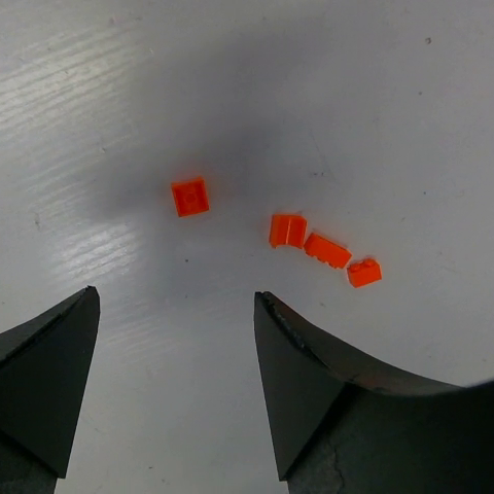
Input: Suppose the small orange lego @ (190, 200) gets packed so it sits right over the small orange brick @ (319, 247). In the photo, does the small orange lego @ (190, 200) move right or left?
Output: right
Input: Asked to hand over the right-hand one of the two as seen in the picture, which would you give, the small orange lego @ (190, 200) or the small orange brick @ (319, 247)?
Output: the small orange brick
